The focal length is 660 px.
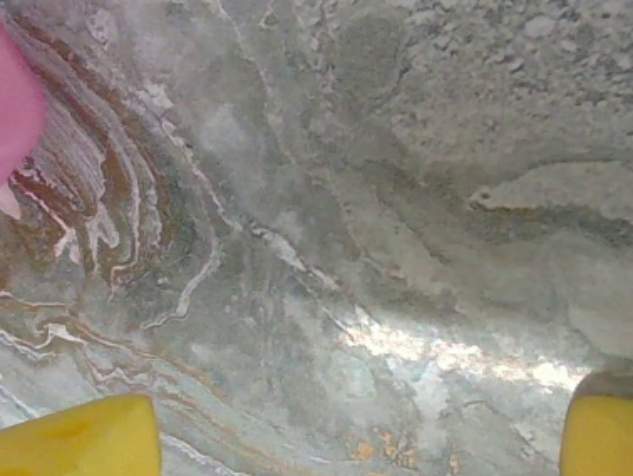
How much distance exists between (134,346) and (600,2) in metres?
0.107

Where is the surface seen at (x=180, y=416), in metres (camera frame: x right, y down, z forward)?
(-0.027, 0.035, 0.137)

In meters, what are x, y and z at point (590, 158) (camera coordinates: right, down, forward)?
(0.034, -0.010, 0.078)

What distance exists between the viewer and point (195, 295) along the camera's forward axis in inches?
4.82

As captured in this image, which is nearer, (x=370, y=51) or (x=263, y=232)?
(x=370, y=51)

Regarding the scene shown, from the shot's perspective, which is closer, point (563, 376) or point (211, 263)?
point (563, 376)

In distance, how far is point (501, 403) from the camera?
0.097 m

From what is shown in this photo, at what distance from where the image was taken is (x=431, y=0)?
81mm

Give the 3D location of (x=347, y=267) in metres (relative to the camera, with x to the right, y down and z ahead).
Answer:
(0.005, 0.004, 0.103)

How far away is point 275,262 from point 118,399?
0.032 metres

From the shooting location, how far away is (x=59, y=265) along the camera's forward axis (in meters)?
0.140

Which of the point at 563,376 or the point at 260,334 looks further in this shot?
the point at 260,334

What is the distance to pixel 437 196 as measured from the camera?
0.090 meters

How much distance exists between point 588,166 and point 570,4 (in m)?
0.020

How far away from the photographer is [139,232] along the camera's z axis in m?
0.124

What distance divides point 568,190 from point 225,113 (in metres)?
0.054

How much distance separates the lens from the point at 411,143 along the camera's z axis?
0.090m

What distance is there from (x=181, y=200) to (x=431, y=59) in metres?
0.053

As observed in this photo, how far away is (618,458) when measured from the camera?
0.079 meters

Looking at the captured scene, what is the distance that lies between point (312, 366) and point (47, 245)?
6.4 cm

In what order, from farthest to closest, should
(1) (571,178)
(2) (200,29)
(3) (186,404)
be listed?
(3) (186,404) > (2) (200,29) > (1) (571,178)

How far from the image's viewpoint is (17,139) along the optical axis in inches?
4.38

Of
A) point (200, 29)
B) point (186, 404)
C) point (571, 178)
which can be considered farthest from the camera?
point (186, 404)
